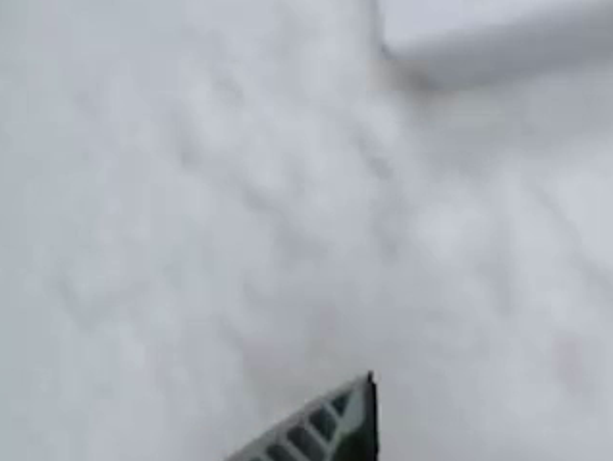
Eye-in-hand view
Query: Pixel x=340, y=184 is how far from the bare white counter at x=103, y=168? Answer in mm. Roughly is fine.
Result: Roughly 73 millimetres.
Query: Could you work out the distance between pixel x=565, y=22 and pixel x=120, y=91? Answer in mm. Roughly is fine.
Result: Somewhere around 123 millimetres.
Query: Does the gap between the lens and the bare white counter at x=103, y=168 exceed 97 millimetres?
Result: yep
